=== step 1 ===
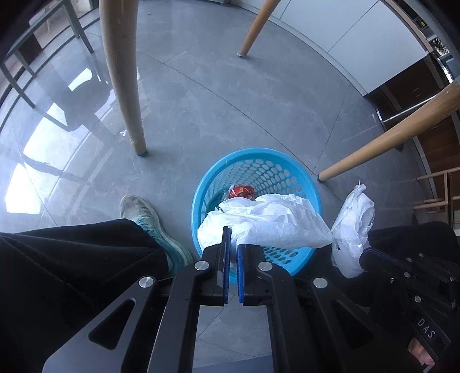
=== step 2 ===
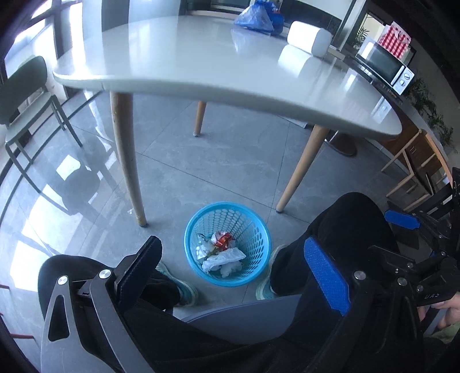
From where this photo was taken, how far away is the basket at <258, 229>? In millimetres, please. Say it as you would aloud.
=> five hundred eighty-four millimetres
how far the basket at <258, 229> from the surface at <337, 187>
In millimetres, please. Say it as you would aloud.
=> eight hundred thirty-four millimetres
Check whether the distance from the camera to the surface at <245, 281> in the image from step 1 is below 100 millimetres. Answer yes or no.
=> yes
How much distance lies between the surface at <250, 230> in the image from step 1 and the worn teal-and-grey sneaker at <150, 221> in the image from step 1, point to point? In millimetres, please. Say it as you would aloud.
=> four hundred one millimetres
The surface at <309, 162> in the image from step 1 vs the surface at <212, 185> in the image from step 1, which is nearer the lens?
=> the surface at <212, 185> in the image from step 1
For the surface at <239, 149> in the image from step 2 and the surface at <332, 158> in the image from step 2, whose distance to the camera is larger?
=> the surface at <332, 158> in the image from step 2
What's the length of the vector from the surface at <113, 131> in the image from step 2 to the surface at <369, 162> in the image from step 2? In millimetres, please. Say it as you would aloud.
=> two thousand two hundred seventy-one millimetres
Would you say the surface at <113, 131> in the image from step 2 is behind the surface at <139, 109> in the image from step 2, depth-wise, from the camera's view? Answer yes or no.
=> no
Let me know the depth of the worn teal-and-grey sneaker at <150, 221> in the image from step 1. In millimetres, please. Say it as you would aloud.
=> four hundred thirty-two millimetres
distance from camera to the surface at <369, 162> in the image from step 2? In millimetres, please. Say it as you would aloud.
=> one thousand three hundred ninety millimetres
